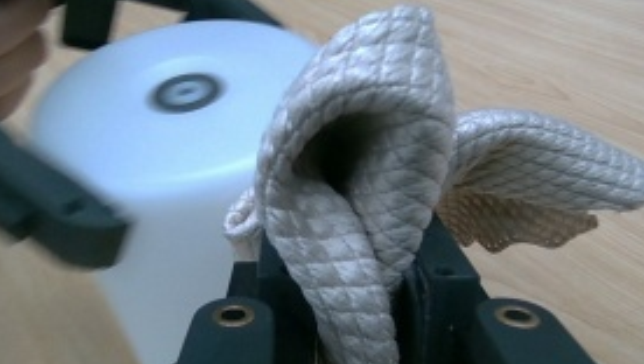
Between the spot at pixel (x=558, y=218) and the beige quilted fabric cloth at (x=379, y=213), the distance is 5.0 centimeters.
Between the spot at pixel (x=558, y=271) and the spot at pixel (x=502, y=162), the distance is 15.7 centimeters.
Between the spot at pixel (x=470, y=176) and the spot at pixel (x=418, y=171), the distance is 3.1 centimeters.
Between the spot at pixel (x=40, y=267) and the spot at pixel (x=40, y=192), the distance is 17.0 centimeters.
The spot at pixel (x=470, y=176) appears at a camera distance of 10.2 centimeters.
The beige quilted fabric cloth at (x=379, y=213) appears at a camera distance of 7.9 centimeters.
